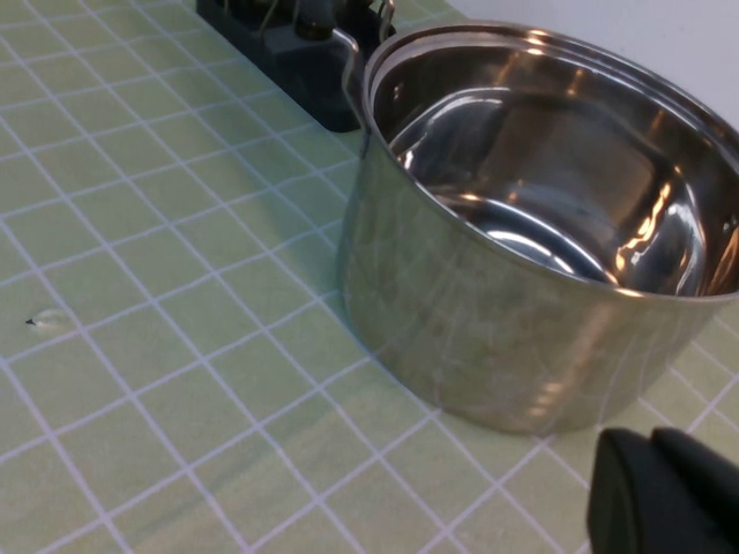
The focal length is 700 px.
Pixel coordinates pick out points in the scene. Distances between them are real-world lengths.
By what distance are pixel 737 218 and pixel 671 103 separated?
8.3 cm

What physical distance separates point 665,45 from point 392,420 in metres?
0.484

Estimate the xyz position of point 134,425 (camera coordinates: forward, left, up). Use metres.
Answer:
(0.335, 0.111, -0.063)

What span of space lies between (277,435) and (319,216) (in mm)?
170

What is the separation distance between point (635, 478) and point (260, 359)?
11.65 inches

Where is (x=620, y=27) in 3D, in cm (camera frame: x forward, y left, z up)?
(67.0, -24.0, 25.1)

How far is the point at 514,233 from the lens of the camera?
50.0 cm

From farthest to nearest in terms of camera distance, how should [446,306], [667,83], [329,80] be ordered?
[329,80] > [667,83] > [446,306]

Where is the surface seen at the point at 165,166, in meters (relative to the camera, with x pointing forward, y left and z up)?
(0.463, 0.133, 0.083)

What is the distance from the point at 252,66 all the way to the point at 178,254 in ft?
0.731

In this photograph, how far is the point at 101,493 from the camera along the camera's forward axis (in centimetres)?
31.0

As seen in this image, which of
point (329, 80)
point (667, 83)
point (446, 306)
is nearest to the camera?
point (446, 306)

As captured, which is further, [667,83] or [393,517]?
[667,83]

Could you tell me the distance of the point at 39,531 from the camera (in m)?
0.293

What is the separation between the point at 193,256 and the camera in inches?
16.34

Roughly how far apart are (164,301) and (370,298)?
0.374 feet

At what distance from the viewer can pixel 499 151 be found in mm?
479

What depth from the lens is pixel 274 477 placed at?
33.4 centimetres

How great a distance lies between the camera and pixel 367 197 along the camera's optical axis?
0.353 m

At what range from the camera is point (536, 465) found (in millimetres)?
374

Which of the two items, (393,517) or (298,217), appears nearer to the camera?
(393,517)

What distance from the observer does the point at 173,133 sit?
0.488 meters

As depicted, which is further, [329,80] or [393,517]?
[329,80]
